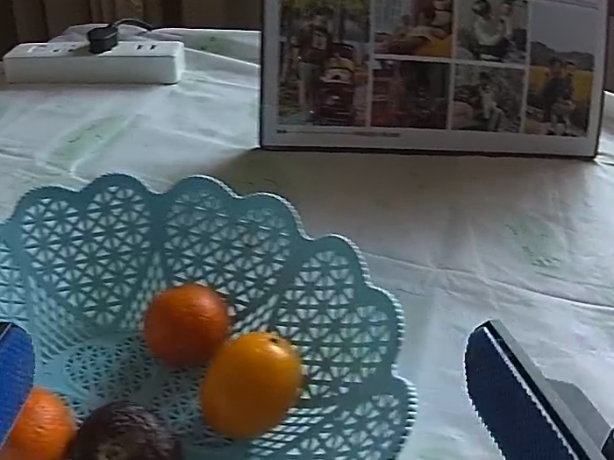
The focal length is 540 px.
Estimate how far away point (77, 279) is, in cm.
25.8
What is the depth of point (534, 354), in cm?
23.4
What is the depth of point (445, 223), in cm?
32.7
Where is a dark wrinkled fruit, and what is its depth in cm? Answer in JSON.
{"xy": [126, 455], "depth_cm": 17.1}
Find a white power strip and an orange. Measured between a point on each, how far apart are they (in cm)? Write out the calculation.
White power strip: pixel (131, 63), depth ≈ 49.9 cm
Orange: pixel (253, 379), depth ≈ 18.9 cm
Offset across the image ≈ 21.5 cm
Depth offset = 49.9 − 18.9 = 31.0 cm
Total distance = √(offset across the image² + depth offset²) = √(21.5² + 31.0²) = 37.7 cm
